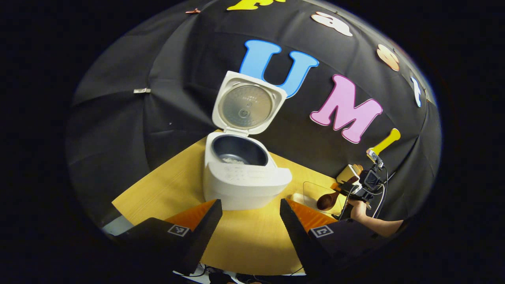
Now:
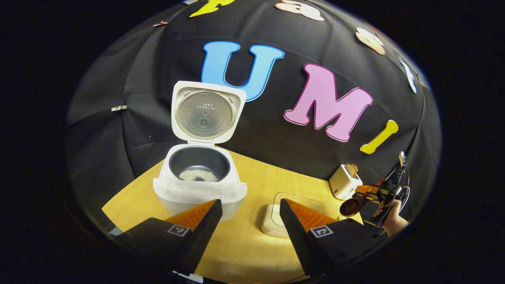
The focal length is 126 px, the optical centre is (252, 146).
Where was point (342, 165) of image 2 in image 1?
[349, 165]
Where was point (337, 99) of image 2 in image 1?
[354, 107]
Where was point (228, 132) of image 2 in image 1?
[263, 125]
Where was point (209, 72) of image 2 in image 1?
[249, 68]
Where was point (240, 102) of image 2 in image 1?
[281, 99]
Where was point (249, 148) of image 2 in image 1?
[274, 141]
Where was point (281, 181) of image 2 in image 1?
[299, 175]
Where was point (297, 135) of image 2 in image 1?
[318, 134]
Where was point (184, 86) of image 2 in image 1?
[235, 77]
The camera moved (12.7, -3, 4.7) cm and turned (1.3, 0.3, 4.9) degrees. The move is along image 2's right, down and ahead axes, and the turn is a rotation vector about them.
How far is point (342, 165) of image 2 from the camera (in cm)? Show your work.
In image 1: (349, 165)
Lens distortion: too large to triangulate
Estimated depth: about 61.9 cm
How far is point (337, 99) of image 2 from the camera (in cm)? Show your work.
In image 1: (354, 107)
Lens distortion: too large to triangulate
Estimated depth: about 39.4 cm
